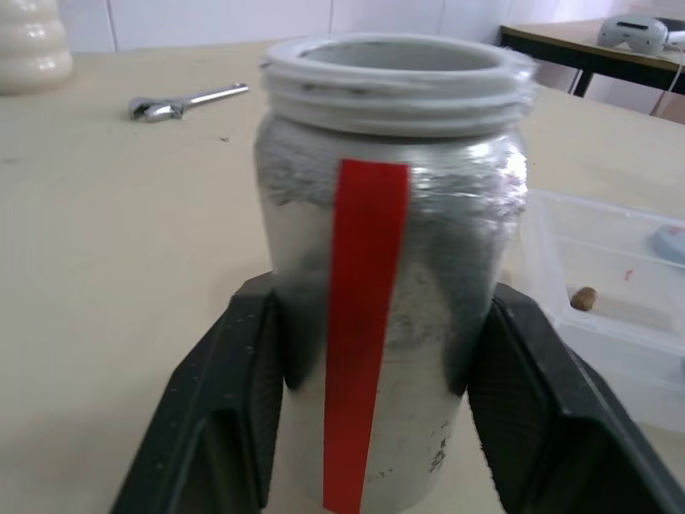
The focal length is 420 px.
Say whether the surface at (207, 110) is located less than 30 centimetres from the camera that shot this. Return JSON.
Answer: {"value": false}
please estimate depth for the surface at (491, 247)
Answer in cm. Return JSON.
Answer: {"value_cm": 6.6}
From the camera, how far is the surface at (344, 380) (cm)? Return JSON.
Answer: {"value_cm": 7.3}
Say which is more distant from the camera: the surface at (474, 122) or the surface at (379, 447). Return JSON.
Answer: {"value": "surface at (379, 447)"}
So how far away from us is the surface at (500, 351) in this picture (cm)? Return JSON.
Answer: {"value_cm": 7.2}
